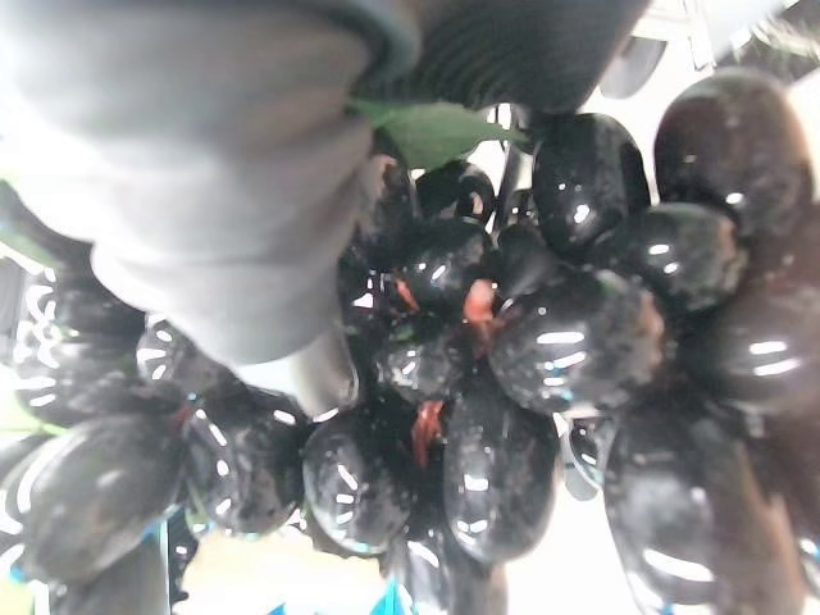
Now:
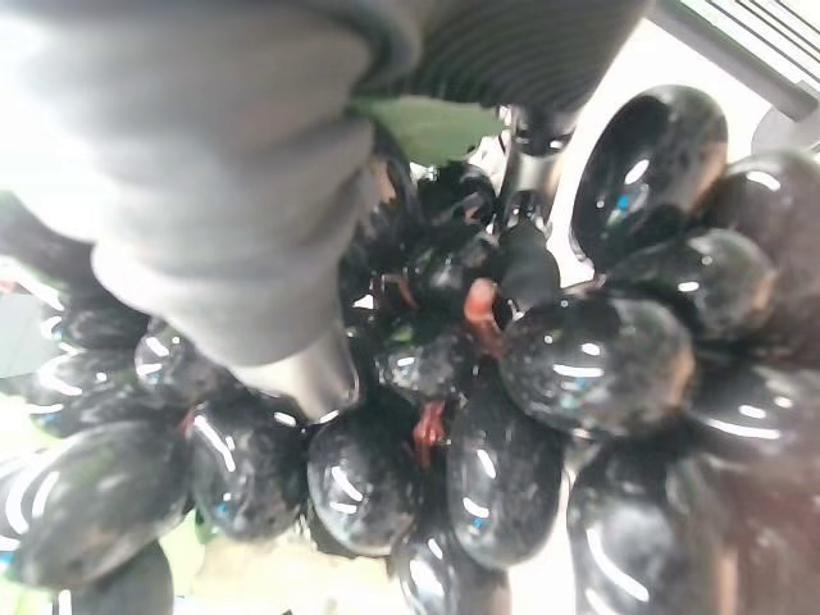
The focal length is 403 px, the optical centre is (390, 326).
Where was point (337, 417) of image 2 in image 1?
moved
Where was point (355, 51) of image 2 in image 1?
on the gripper
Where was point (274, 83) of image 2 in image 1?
on the gripper
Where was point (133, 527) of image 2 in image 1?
on the gripper
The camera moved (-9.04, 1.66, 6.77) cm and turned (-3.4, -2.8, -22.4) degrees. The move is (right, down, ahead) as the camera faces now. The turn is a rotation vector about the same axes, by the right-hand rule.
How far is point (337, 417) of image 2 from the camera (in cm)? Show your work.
In image 1: it moved, so can't triangulate
Estimated depth ≈ 7.7 cm
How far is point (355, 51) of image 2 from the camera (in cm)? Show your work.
In image 1: it moves with the camera, so can't triangulate
Estimated depth ≈ 4.3 cm
